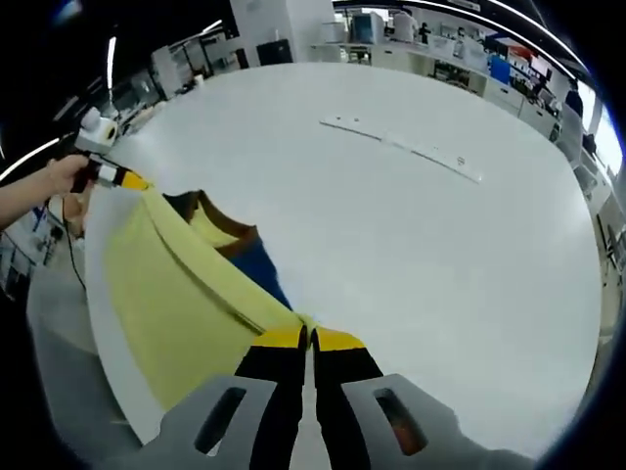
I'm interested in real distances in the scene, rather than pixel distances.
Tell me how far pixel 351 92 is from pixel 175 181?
46.0cm

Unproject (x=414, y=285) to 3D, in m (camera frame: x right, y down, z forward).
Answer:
(0.095, 0.044, 0.166)

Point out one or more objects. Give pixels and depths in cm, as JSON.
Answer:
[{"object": "large white round table", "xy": [422, 244], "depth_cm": 18.6}]

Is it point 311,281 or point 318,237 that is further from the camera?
point 318,237

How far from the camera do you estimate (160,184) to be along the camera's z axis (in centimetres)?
33.7

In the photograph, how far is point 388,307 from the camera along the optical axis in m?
0.160

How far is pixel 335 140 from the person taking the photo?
0.997 ft

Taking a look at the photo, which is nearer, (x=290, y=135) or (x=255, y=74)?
(x=290, y=135)

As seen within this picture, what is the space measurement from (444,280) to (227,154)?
37.8cm

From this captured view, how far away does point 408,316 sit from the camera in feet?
0.498

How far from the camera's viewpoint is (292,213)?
0.764 ft

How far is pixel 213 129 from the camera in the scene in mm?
424

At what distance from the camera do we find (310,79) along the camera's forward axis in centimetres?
54.3

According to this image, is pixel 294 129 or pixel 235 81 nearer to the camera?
pixel 294 129

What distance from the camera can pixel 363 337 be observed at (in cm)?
15.0

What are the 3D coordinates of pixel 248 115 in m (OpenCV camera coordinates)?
(-0.147, -0.296, 0.432)

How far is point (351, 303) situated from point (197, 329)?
145 mm
